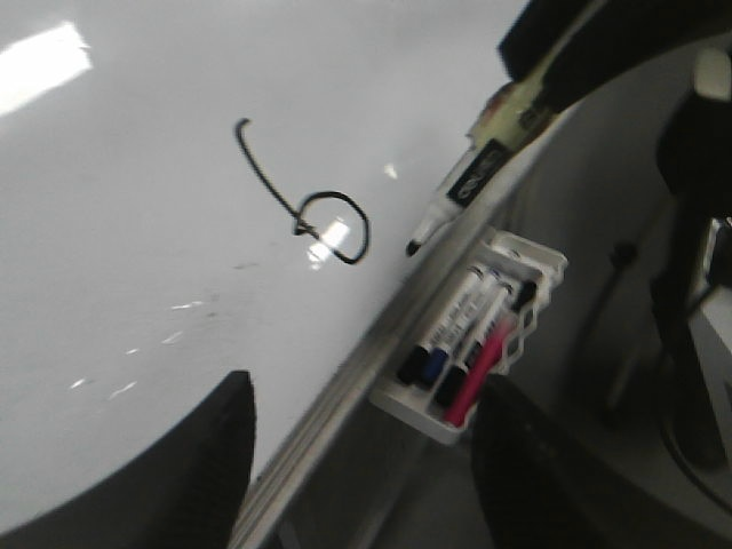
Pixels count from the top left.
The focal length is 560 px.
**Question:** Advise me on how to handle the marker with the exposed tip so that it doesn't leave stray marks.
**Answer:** Grip it by the barrel and keep the tip off surfaces.

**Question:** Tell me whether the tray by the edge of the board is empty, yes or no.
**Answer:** No, it's holding markers.

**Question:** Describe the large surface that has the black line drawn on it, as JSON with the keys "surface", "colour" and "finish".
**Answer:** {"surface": "whiteboard", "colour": "white", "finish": "glossy"}

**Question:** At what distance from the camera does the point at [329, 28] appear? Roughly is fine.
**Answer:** 331 mm

